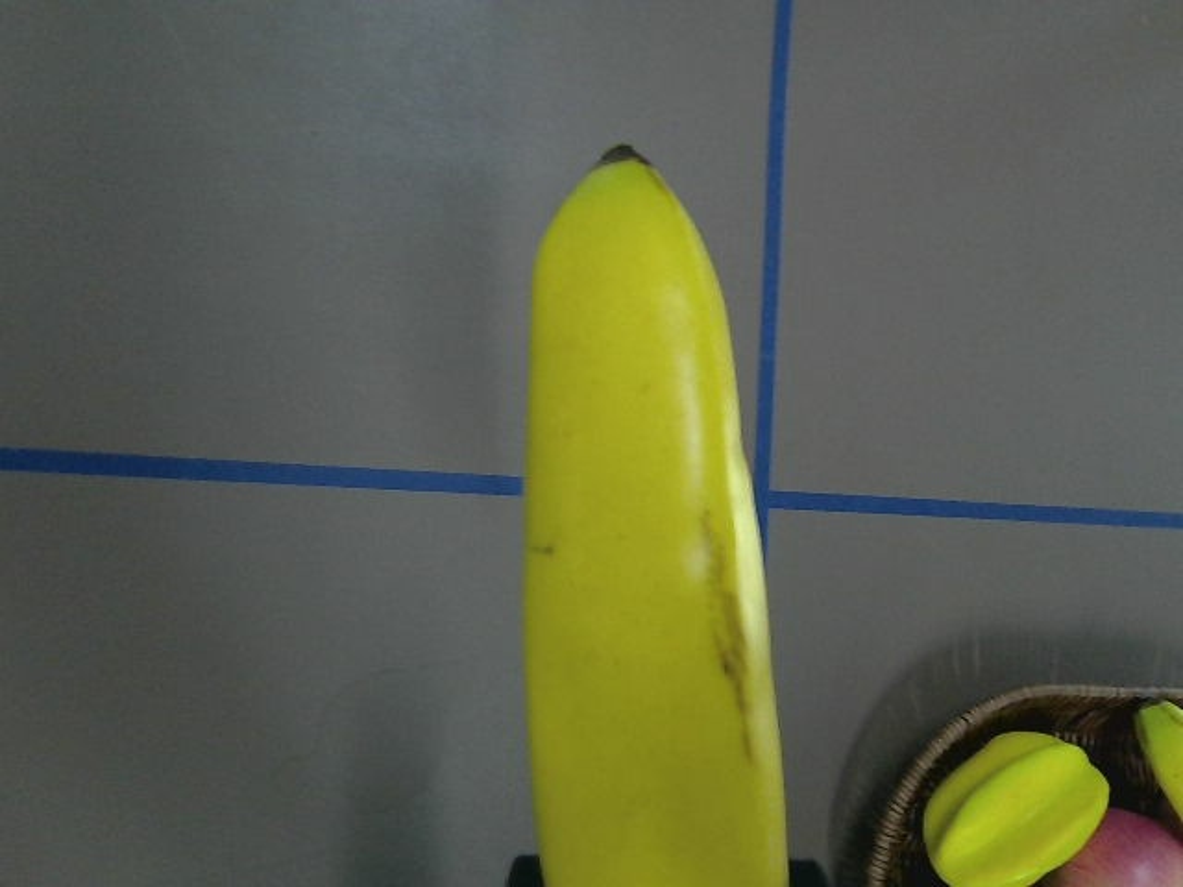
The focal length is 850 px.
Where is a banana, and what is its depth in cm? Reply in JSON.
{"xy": [655, 734], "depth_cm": 11.9}
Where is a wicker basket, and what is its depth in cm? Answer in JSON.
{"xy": [1085, 716], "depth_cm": 50.2}
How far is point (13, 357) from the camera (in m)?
0.378
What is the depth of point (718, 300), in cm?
14.7
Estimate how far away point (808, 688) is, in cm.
48.3
